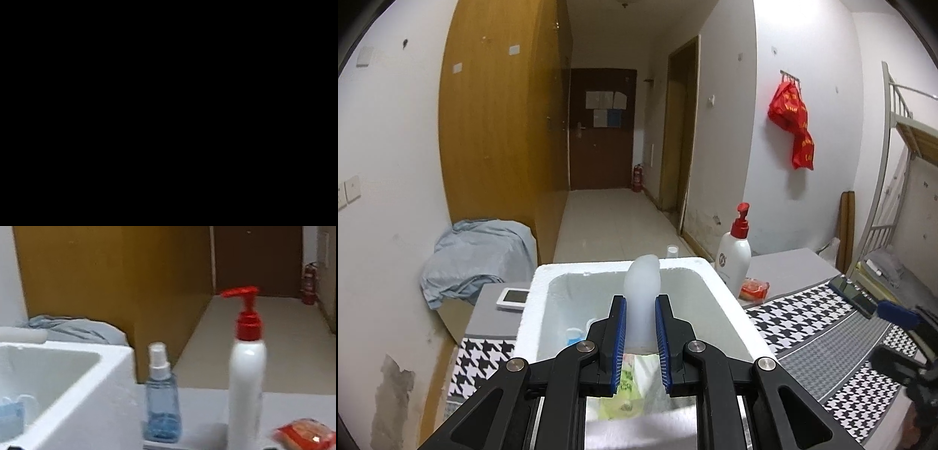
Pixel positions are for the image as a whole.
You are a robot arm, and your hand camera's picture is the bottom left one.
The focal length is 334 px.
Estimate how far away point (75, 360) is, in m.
0.315
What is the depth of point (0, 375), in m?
0.352
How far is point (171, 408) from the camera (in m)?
0.414
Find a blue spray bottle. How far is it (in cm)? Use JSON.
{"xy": [161, 400], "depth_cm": 40.7}
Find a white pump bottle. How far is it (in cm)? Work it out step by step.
Position in the image: (245, 394)
Opposite edges: (228, 375), (265, 374)
Apparent size = sqrt((265 - 228)^2 + (375 - 374)^2) = 37 px
Physical size: about 3.8 cm
Distance from the camera = focal length * physical size / apparent size = 334 * 3.8 / 37 = 34.3 cm
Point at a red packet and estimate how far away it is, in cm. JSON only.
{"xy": [307, 435], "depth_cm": 36.3}
